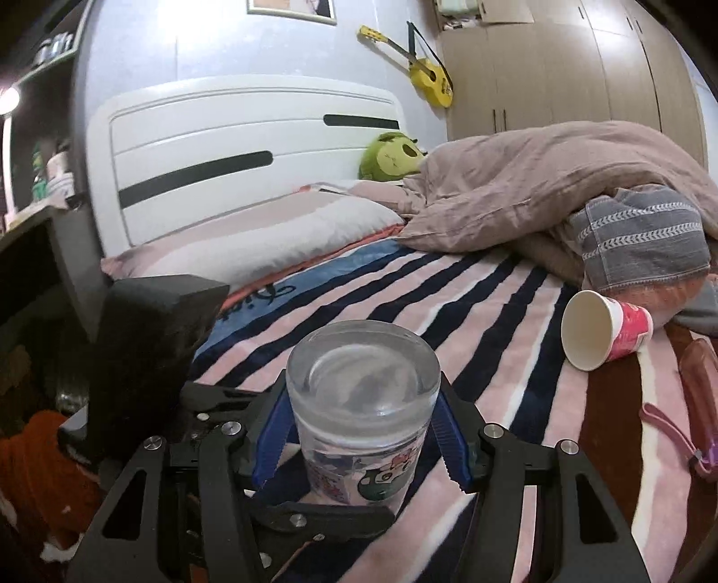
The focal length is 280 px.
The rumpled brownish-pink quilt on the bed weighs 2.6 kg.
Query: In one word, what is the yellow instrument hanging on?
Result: Wall
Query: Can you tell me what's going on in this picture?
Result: A black gripper with blue pads is holding a clear, round-topped container over a striped bed in a bedroom, with a paper cup lying on its side nearby.
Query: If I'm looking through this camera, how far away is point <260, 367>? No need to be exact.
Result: 11 inches
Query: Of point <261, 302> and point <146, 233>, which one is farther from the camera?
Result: point <146, 233>
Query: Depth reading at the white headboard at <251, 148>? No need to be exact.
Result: 30 inches
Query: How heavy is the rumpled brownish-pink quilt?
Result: 2.6 kg
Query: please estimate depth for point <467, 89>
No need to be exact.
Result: 58 inches
